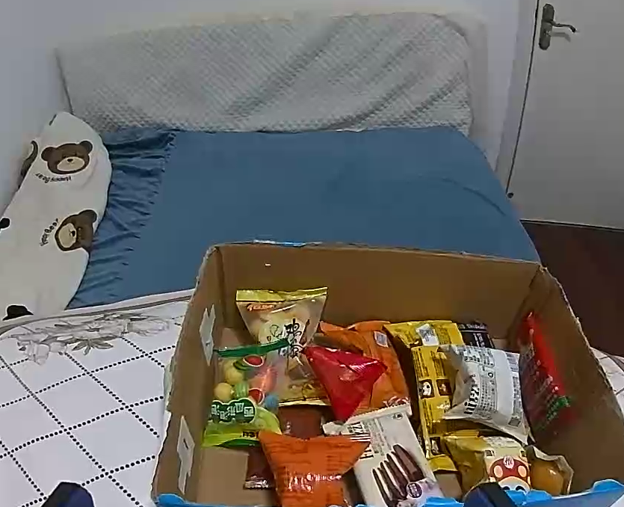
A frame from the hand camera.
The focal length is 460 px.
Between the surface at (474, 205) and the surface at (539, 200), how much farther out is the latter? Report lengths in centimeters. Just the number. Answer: 65.7
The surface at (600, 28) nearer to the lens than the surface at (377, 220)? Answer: No.
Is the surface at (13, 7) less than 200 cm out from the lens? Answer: Yes.
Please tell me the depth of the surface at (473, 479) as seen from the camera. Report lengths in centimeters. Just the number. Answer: 31.1
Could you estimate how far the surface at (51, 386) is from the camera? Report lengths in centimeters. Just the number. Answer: 36.7
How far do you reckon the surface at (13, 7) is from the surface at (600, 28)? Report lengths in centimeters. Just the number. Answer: 199.8
